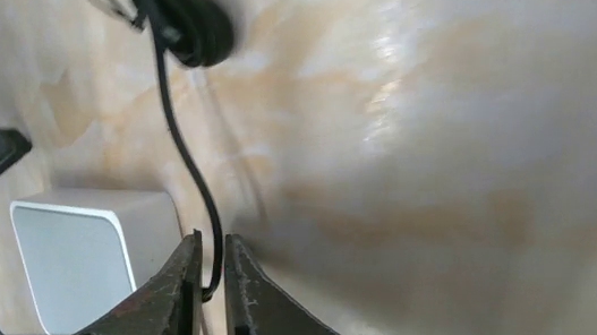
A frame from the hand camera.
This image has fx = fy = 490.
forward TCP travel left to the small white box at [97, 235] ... 16 mm
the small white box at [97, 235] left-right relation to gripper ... left
